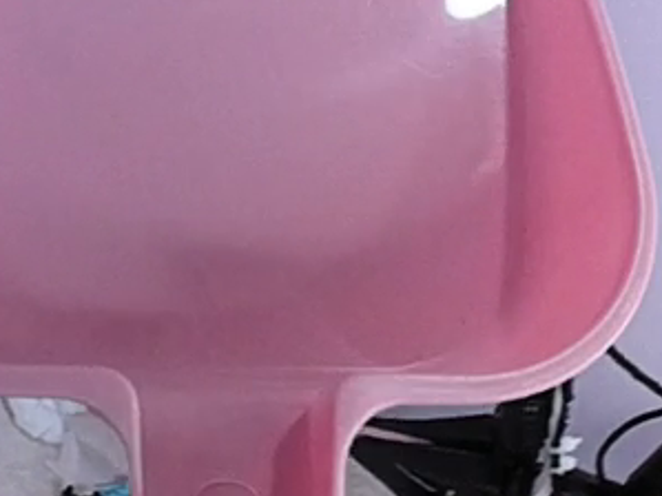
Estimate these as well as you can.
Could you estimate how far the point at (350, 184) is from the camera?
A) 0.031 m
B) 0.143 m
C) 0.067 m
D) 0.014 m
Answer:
B
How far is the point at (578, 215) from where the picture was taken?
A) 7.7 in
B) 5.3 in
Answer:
B
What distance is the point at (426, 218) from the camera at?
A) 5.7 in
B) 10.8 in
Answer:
A
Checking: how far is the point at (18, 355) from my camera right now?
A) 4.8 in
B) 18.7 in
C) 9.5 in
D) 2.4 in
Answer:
A
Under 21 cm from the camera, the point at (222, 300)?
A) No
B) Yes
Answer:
B
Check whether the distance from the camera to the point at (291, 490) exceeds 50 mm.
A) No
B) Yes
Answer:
B
